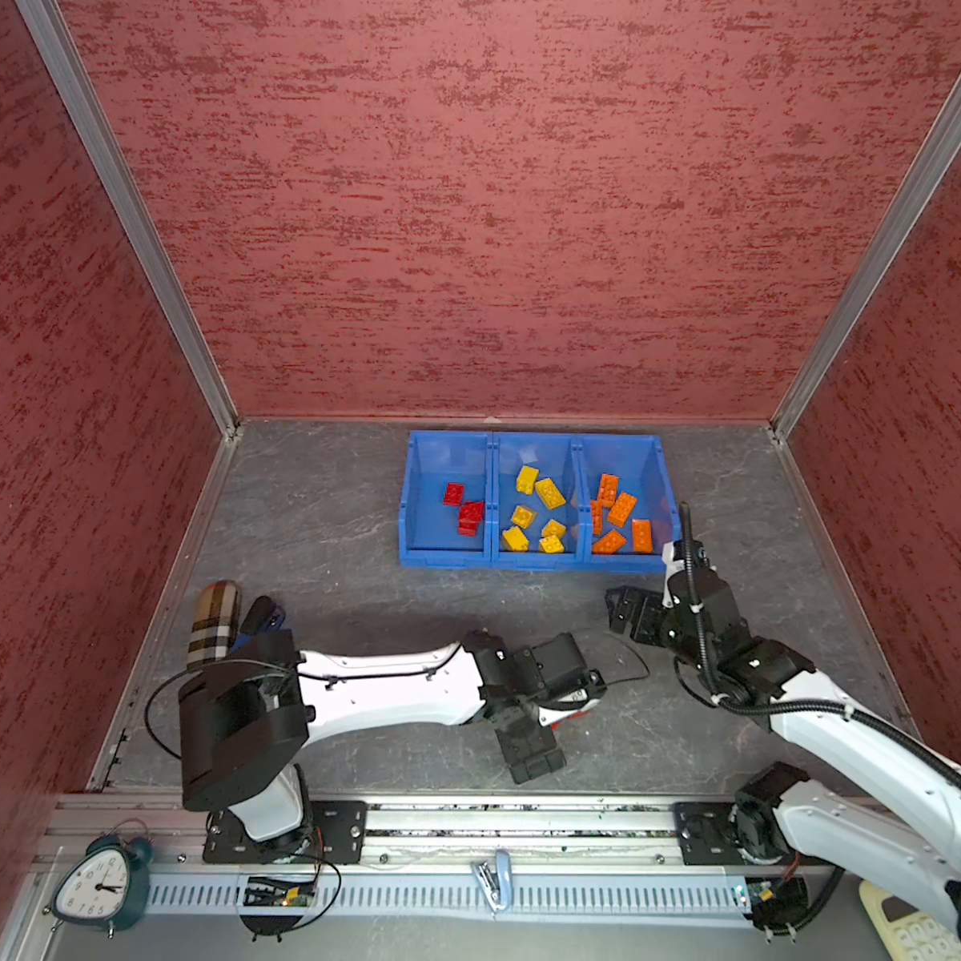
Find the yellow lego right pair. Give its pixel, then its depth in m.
(521, 516), 1.069 m
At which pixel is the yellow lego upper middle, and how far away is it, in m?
(527, 476), 1.121 m
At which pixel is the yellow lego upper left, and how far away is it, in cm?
(516, 542), 101.2 cm
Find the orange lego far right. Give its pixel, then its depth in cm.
(608, 488), 110.6 cm
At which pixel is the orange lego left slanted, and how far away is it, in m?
(613, 541), 1.041 m
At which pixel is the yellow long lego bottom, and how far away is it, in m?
(549, 493), 1.099 m
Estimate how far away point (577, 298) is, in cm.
103.1
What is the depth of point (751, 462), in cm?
118.2
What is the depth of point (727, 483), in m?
1.141
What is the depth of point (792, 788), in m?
0.656
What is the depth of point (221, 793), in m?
0.452
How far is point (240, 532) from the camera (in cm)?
106.3
